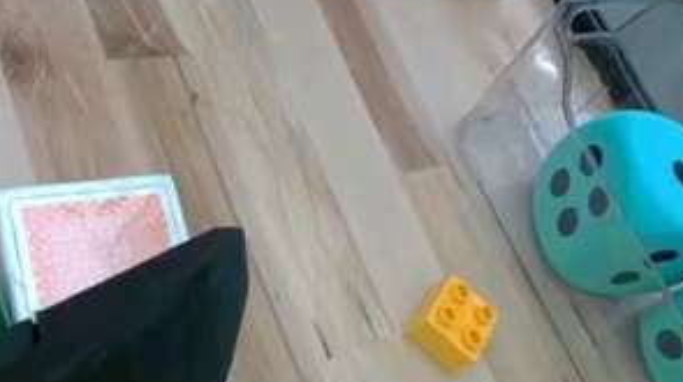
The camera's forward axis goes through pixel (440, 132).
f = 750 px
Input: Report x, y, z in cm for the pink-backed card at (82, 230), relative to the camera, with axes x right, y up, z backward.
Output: -13.5, -3.6, -28.2
